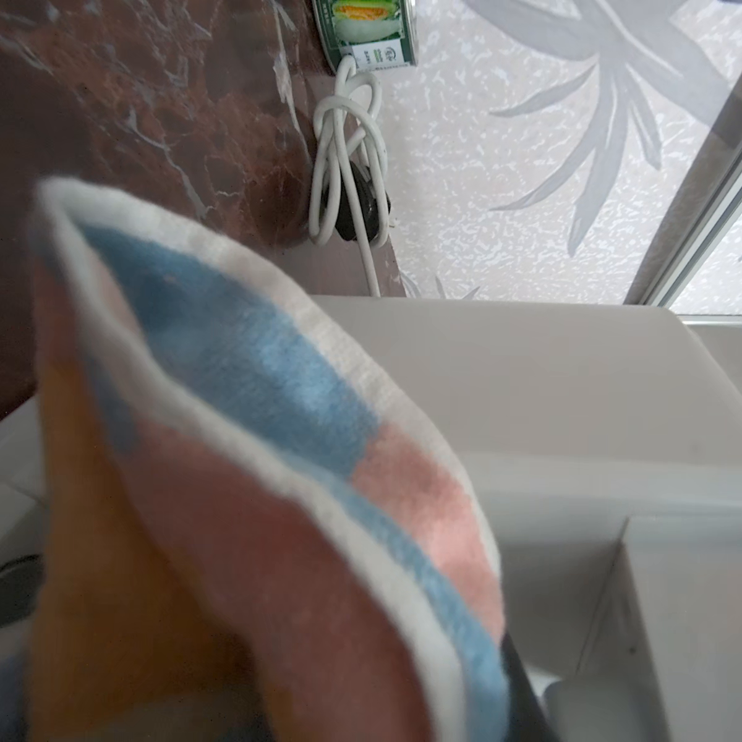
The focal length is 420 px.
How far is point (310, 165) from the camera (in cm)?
28.5
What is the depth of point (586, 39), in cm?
35.1
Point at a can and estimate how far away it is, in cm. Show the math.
Pixel: (366, 29)
Edges: (319, 36), (414, 32)
Span in pixels = sqrt((414 - 319)**2 + (36 - 32)**2) = 95 px
Physical span ~ 6.5 cm
Distance = focal length * physical span / span in pixels = 420 * 6.5 / 95 = 28.7 cm
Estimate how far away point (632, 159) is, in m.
0.452
